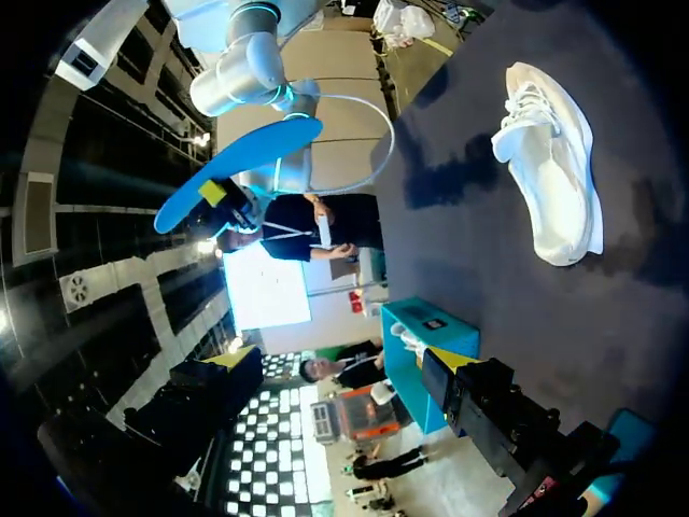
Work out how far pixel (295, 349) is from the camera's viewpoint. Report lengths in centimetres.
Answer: About 252.0 centimetres
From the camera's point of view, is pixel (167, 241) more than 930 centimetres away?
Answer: No
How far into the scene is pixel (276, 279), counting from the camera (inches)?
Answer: About 67.7 inches
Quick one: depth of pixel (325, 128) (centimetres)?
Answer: About 196.0 centimetres
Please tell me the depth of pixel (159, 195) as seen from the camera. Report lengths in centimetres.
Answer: About 349.2 centimetres
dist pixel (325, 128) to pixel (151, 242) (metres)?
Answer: About 4.061 metres
